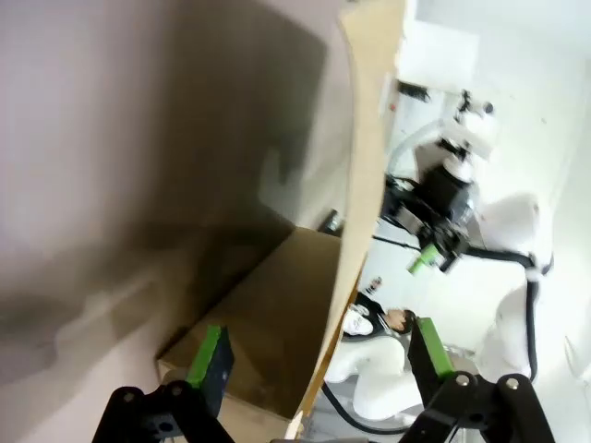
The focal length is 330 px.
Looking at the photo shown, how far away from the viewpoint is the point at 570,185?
229.4cm

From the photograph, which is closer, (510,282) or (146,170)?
(146,170)

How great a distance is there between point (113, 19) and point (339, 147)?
0.405 m

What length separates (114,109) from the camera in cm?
10.3

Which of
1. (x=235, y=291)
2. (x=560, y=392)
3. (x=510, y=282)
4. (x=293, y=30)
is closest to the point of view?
(x=293, y=30)

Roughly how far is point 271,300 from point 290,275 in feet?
0.125

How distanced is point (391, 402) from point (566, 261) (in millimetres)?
2527

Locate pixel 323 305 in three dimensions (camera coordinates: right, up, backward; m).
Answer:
(0.020, -0.058, -0.237)

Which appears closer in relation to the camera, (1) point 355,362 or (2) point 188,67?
(2) point 188,67

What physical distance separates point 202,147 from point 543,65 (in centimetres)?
325.2

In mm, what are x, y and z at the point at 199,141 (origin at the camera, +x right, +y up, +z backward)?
(-48, 43, -160)

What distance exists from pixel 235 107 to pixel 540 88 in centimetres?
320.4

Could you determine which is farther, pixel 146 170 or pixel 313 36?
pixel 313 36

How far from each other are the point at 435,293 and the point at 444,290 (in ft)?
0.361

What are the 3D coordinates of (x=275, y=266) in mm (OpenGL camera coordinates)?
(-18, -34, -284)

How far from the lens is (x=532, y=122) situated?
236.6cm

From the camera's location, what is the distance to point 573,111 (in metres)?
2.143

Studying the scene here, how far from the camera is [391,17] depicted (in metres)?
0.110

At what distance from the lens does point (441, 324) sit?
352.0 cm

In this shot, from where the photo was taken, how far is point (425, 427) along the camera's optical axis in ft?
0.245

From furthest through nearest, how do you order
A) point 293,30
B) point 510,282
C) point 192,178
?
point 510,282 > point 293,30 > point 192,178

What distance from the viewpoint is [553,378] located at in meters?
1.808

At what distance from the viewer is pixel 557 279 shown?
2.237 m
